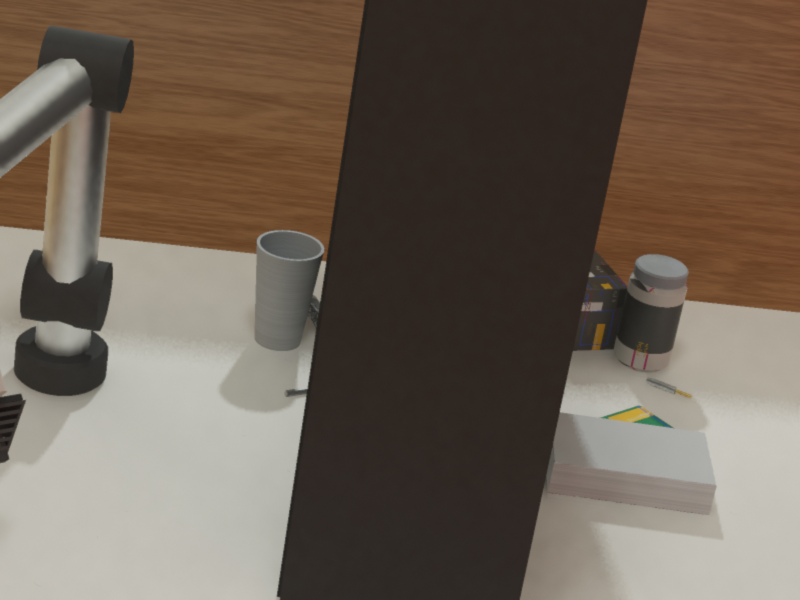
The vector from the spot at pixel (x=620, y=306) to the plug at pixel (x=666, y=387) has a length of 0.3 ft.
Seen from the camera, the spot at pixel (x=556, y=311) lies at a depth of 5.1 ft.
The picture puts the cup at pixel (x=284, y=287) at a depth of 6.7 ft.
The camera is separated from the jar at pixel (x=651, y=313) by 7.0 ft.
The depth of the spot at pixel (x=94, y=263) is 6.3 ft.
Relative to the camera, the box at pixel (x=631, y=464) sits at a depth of 6.3 ft.
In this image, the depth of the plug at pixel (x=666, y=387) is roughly 7.0 ft.
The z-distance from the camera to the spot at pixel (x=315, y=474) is 5.4 ft.
